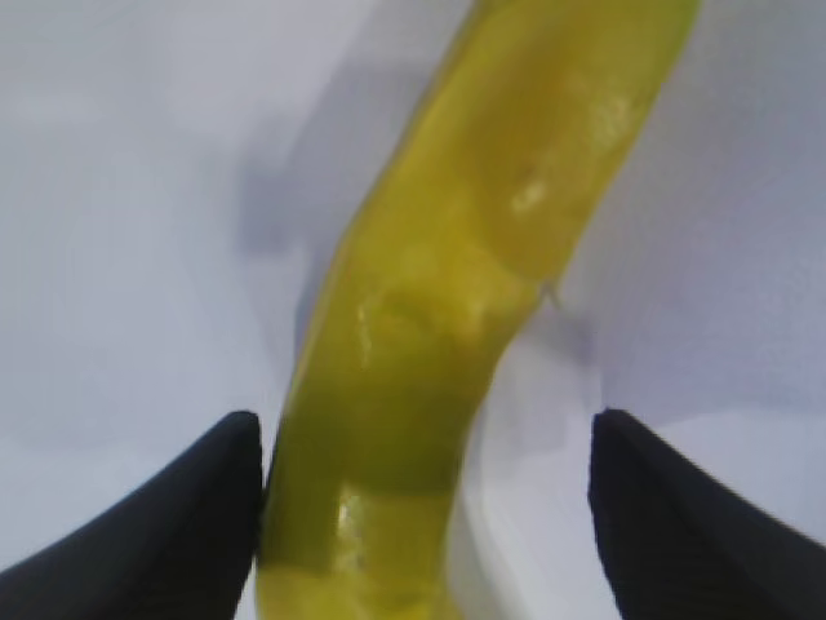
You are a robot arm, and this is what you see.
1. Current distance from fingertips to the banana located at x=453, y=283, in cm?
3.9 cm
